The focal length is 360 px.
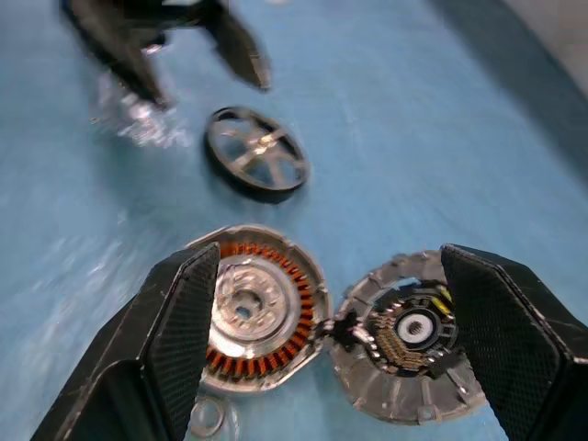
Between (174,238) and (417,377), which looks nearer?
(417,377)

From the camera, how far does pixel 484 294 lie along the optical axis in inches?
3.22

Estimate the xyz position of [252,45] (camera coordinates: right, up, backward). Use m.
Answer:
(-0.024, 0.107, -0.217)

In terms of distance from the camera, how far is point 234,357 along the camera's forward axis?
19.2cm

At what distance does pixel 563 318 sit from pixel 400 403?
0.357 feet

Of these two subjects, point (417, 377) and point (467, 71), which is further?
point (467, 71)

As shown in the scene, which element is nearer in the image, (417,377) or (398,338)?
(417,377)

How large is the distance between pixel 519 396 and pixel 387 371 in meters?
0.11

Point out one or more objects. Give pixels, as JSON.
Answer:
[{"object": "small metal ring", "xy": [208, 417]}]

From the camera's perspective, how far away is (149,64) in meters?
0.17

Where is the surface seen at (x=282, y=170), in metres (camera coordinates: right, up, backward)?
(-0.007, 0.040, -0.277)

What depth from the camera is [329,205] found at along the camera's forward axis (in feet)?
0.97

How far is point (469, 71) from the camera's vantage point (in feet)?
1.57

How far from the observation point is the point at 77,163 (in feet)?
0.82

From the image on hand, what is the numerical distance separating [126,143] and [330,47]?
0.27 metres

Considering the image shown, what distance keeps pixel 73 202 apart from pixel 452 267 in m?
0.23

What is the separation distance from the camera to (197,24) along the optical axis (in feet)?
0.76

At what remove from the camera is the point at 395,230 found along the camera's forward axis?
11.85 inches
